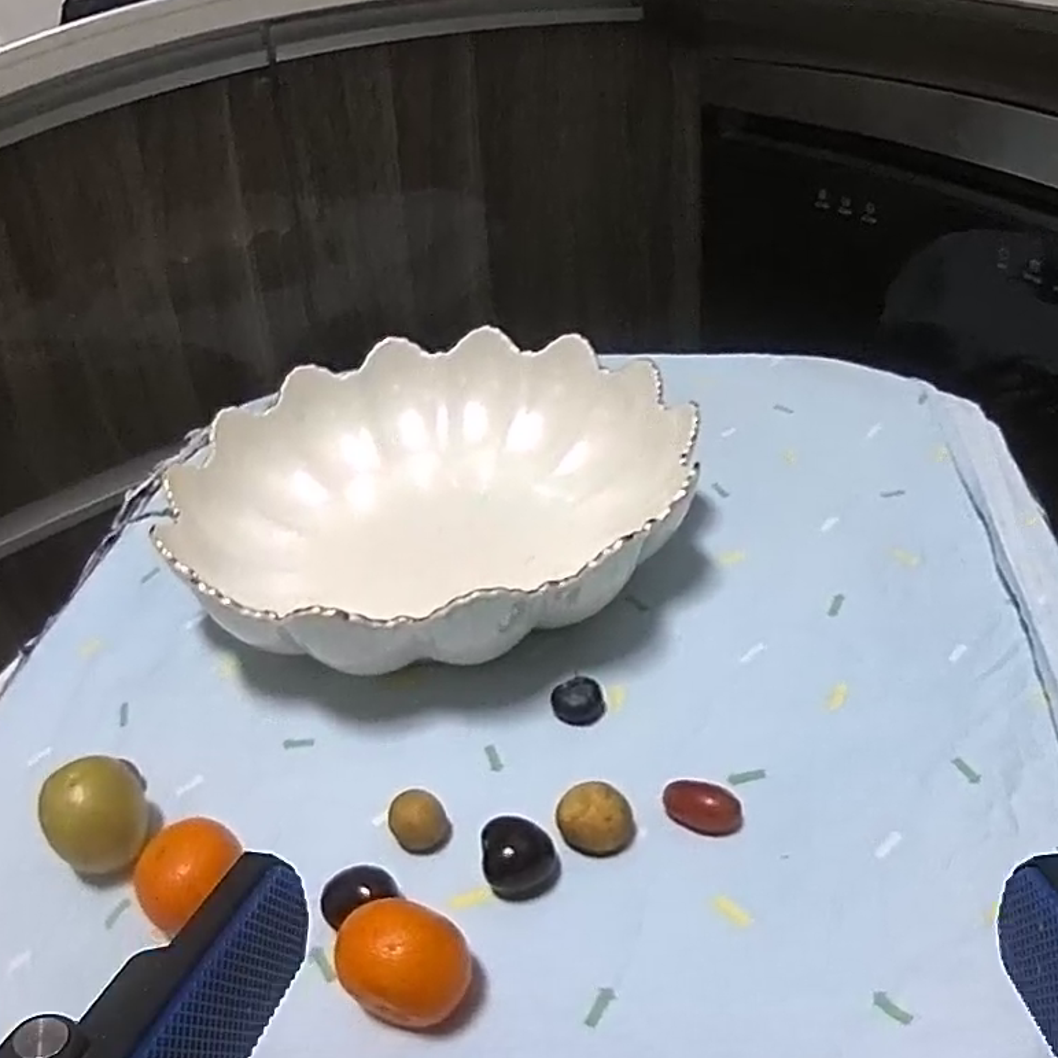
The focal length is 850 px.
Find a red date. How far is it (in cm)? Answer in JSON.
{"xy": [700, 804], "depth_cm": 30.8}
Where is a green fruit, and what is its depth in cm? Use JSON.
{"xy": [93, 815], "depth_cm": 26.7}
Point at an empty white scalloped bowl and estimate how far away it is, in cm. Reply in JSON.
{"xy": [437, 513], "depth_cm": 47.5}
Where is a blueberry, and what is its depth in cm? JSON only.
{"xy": [577, 701], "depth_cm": 35.4}
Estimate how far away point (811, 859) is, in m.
0.299
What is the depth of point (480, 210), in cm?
71.9
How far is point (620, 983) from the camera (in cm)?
26.2
